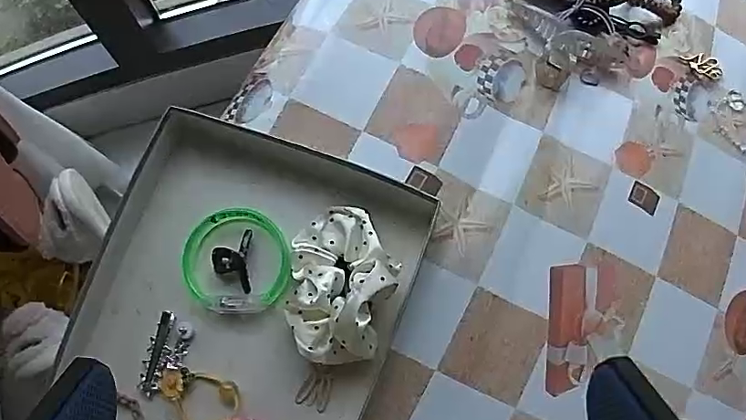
Roughly how long would you say the white scrunchie @ (336, 258) is?
about 104 millimetres

Between the white scrunchie @ (336, 258) and the shallow grey tray @ (200, 163), how far is it?
about 133 millimetres

please estimate depth for the shallow grey tray
about 419 millimetres

